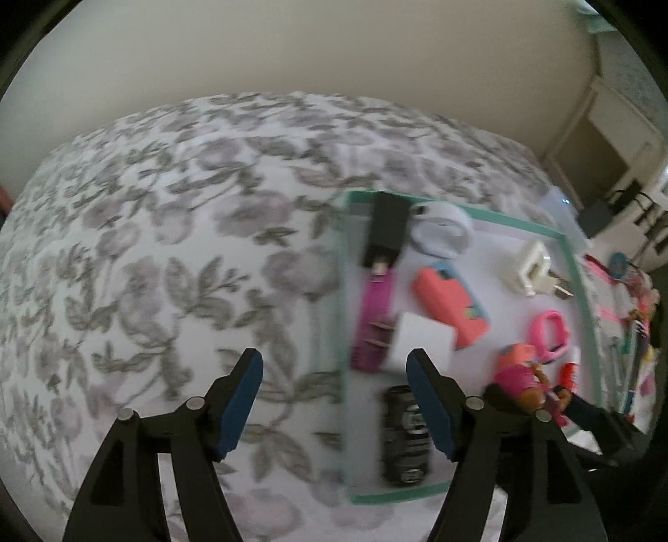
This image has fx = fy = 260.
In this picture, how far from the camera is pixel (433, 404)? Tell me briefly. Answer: Estimated at 8.1cm.
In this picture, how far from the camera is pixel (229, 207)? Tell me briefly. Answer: Estimated at 22.2cm.
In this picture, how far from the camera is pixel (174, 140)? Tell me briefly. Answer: Estimated at 26.8cm.
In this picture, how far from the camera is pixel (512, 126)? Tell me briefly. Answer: Estimated at 36.0cm.
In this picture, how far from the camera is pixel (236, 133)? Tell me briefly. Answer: Estimated at 27.2cm.
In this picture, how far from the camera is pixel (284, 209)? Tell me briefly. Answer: Estimated at 22.5cm.
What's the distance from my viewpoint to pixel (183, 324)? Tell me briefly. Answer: It's 17.3cm away.
